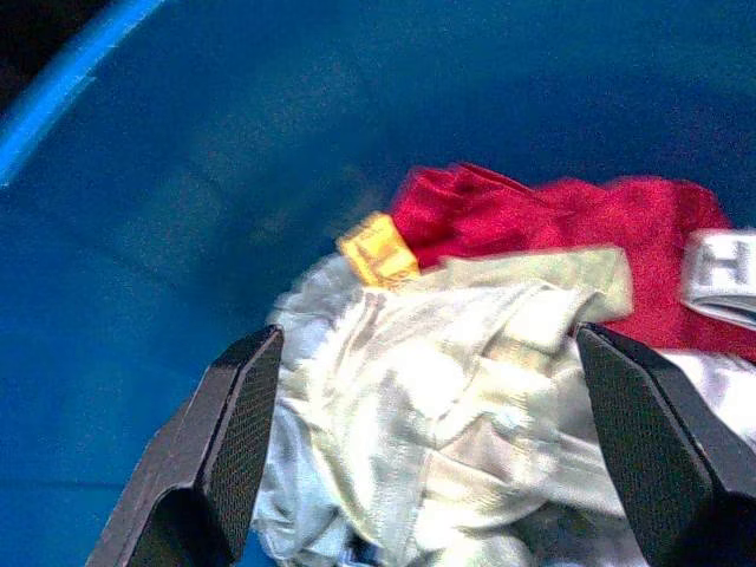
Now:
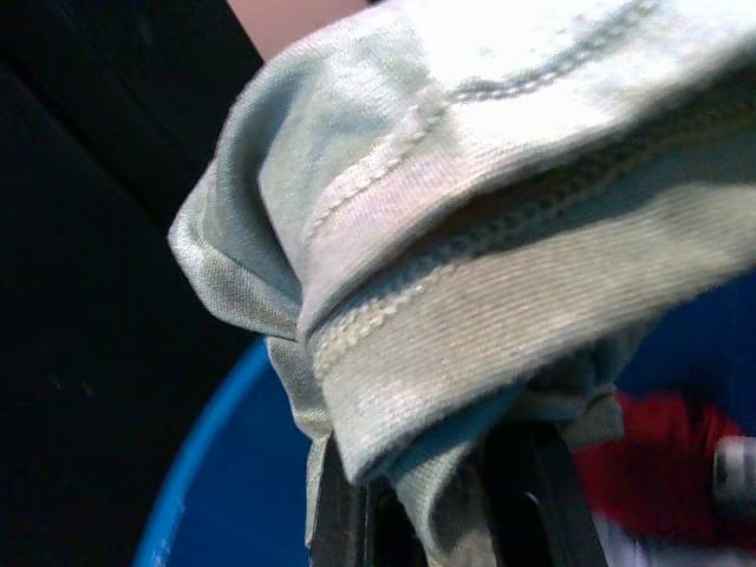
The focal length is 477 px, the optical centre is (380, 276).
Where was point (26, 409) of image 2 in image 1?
out of view
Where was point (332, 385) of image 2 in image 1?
moved
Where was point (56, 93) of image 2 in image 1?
out of view
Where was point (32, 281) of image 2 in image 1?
out of view
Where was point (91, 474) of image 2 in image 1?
out of view
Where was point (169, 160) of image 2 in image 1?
out of view
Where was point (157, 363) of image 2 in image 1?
out of view
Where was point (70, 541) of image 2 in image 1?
out of view
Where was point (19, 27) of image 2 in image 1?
out of view
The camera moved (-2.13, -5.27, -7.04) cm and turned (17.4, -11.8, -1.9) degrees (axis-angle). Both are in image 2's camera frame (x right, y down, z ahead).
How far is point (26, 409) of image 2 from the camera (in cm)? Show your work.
Match in image 1: out of view, so can't triangulate
Estimated depth ~ 29.1 cm
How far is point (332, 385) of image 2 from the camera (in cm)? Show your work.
Match in image 1: it moved, so can't triangulate
Estimated depth ~ 6.0 cm
